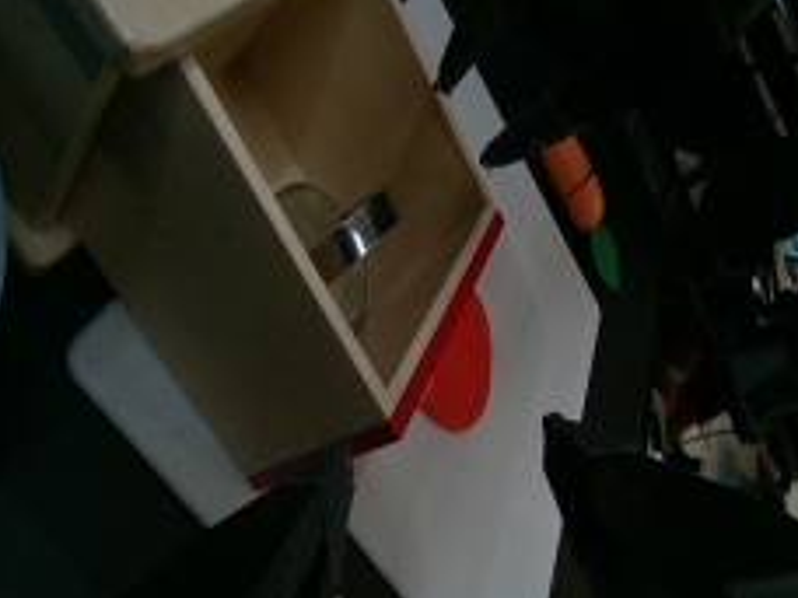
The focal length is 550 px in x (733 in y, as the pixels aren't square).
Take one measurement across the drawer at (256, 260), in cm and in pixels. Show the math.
Physical size ≈ 14.3 cm
Opposite edges: (142, 324), (461, 147)
Size in the image = √((461 - 142)² + (324 - 147)²) = 365 px
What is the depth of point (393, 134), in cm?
25.5
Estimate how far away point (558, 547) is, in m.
0.375
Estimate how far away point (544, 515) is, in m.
0.372
